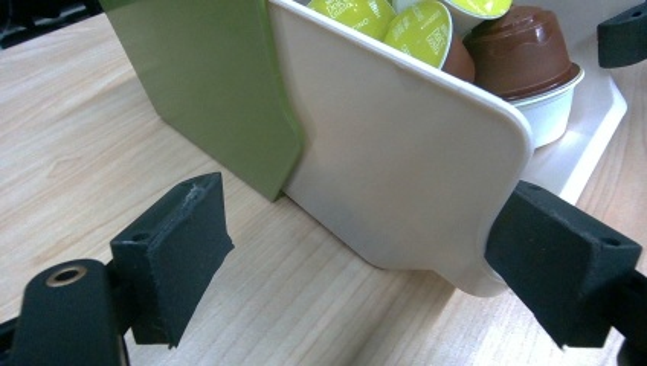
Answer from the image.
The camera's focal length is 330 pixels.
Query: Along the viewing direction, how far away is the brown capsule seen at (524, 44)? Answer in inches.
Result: 5.6 inches
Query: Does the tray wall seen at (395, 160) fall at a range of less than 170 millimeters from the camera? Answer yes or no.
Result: yes
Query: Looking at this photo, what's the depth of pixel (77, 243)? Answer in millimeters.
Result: 174 millimeters
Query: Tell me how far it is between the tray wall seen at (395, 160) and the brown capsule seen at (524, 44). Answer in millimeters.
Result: 101 millimeters
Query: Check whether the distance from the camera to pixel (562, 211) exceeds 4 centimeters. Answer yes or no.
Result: yes
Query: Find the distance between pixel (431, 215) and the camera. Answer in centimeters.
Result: 9.4 centimeters
